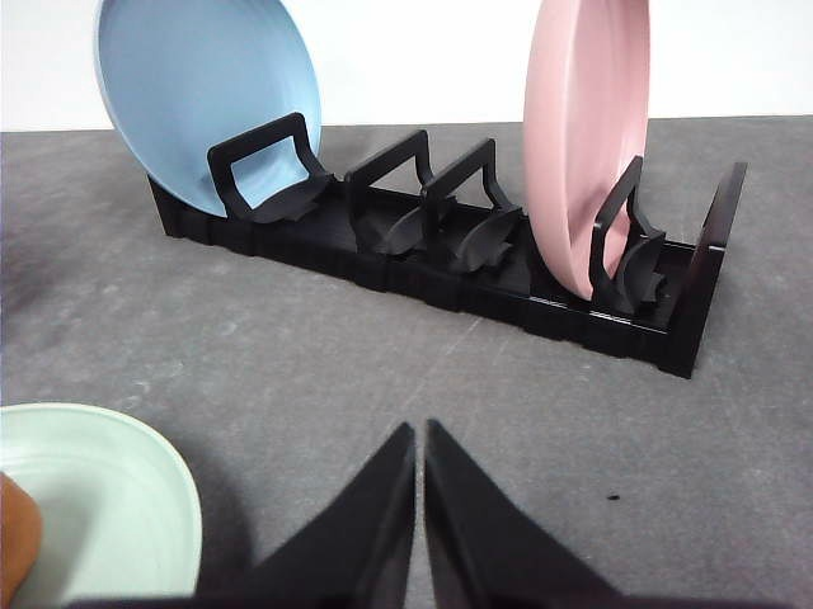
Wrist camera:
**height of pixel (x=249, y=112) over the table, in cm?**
7.9 centimeters.

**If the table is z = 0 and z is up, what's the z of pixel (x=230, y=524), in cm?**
0.0 centimeters.

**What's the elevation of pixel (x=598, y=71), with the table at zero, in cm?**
12.6 centimeters.

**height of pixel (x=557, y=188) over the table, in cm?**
10.7 centimeters.

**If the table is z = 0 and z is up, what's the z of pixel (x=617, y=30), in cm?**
14.6 centimeters.

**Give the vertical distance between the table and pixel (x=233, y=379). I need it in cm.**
0.0 centimeters.

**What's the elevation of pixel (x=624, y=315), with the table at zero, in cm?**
2.1 centimeters.

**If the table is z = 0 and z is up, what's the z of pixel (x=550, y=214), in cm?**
9.3 centimeters.

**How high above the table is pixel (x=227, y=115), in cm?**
8.2 centimeters.

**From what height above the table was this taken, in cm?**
21.1 centimeters.

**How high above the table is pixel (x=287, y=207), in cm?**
1.8 centimeters.

